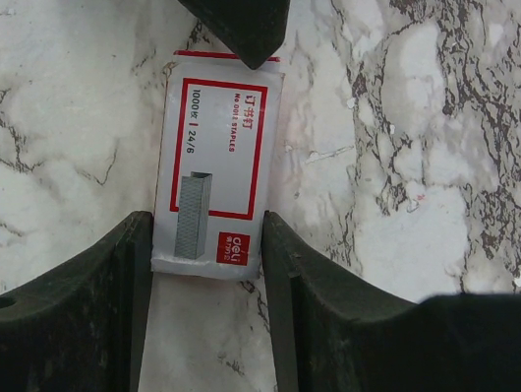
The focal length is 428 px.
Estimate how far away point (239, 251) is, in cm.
13.7
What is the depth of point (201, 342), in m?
0.157
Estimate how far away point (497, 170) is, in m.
0.154
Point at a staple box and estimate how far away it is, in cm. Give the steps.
Position in the image: (219, 164)
Edge pixels: (159, 158), (270, 171)
Size in the image = √((270 - 159)² + (171 - 158)²) = 112 px
Real size ≈ 3.6 cm
Distance from the camera = focal length × real size / size in the image = 428 × 3.6 / 112 = 13.8 cm
